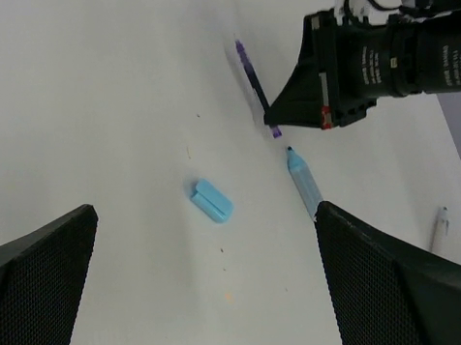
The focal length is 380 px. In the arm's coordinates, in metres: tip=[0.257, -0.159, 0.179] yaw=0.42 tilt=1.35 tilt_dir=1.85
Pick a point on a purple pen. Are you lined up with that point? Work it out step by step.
Purple pen: pixel (250, 71)
Spot straight below the gripper: (82, 270)
Gap right in the image ≈ 0.158 m
Gap up in the image ≈ 0.239 m
Image right, in the arm's axes = (cos(yaw), sin(yaw)) = (cos(0.42), sin(0.42)) = (0.913, 0.408)
Image up, in the arm's axes = (-sin(yaw), cos(yaw)) = (-0.408, 0.913)
Move = gap right × image right + gap up × image up = 0.158 × (0.913, 0.408) + 0.239 × (-0.408, 0.913) = (0.047, 0.283) m
Target = tip + move = (0.257, -0.159) + (0.047, 0.283) = (0.304, 0.124) m
Distance to move = √(0.047² + 0.283²) = 0.287 m
Lined up (within 0.02 m)? 0.287 ≥ 0.02, so no
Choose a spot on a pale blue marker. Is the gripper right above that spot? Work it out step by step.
Pale blue marker: pixel (296, 166)
Spot straight below the gripper: (82, 270)
Gap right in the image ≈ 0.219 m
Gap up in the image ≈ 0.131 m
Image right, in the arm's axes = (cos(yaw), sin(yaw)) = (cos(0.42), sin(0.42)) = (0.913, 0.408)
Image up, in the arm's axes = (-sin(yaw), cos(yaw)) = (-0.408, 0.913)
Move = gap right × image right + gap up × image up = 0.219 × (0.913, 0.408) + 0.131 × (-0.408, 0.913) = (0.146, 0.209) m
Target = tip + move = (0.257, -0.159) + (0.146, 0.209) = (0.403, 0.050) m
Distance to move = √(0.146² + 0.209²) = 0.255 m
Lined up (within 0.02 m)? 0.255 ≥ 0.02, so no
